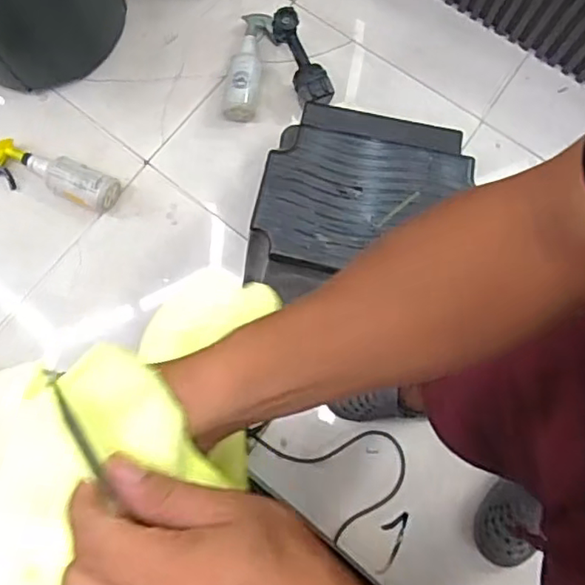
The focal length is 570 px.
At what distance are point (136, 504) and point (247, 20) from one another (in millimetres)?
1330

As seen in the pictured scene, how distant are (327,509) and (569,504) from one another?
30.22 inches

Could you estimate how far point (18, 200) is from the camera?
131.7 centimetres

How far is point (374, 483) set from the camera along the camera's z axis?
1.246 metres

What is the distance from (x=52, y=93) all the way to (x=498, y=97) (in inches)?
44.46

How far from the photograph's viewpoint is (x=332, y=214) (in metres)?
0.940

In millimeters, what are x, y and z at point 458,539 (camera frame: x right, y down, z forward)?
(315, 444, 1240)

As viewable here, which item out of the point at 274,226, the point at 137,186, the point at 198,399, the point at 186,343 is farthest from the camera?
the point at 137,186

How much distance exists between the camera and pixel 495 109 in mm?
1382

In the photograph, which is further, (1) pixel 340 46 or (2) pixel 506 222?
(1) pixel 340 46

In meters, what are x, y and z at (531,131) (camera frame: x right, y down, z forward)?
(0.592, -0.404, 1.361)

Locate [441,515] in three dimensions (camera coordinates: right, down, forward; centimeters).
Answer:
(28.6, 40.5, 124.3)

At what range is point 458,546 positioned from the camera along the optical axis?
48.84 inches

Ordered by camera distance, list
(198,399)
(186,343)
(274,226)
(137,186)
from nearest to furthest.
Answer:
(198,399)
(186,343)
(274,226)
(137,186)

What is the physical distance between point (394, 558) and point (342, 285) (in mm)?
1029

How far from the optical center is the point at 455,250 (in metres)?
0.336

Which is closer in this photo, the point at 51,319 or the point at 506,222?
the point at 506,222

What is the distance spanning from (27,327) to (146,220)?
341mm

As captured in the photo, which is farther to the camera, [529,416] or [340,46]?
[340,46]

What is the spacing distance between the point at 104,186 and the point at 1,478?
103.5 cm

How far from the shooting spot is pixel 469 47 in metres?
1.373

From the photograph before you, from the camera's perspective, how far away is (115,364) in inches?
11.28

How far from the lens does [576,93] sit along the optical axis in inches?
52.85
